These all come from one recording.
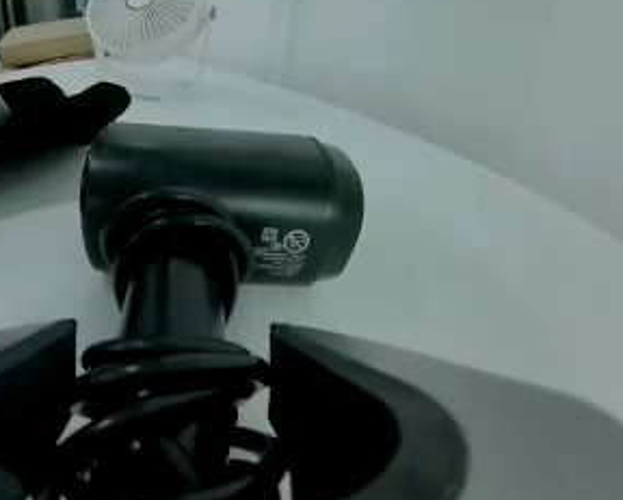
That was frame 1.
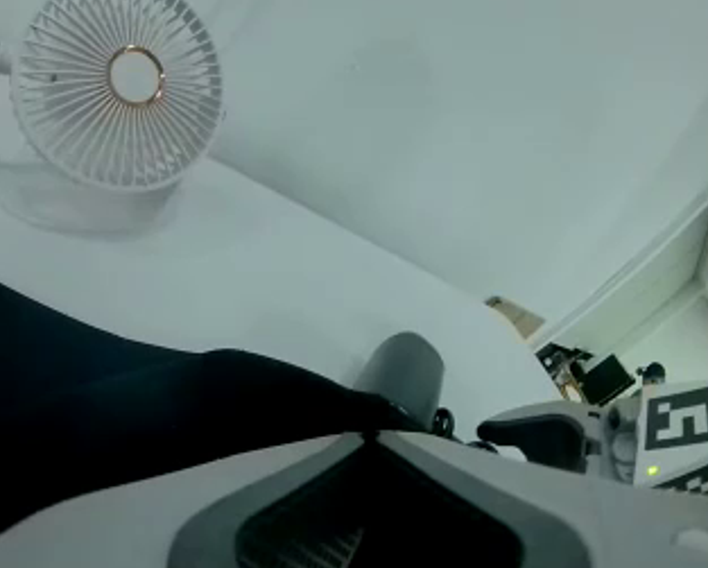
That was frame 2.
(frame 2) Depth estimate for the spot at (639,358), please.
2931 millimeters.
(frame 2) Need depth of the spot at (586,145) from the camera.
705 millimeters.
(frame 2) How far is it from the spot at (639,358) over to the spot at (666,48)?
3578 millimeters.
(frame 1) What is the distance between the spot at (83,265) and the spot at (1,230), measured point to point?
63 millimeters.
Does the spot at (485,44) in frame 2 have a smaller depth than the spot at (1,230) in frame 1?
No.
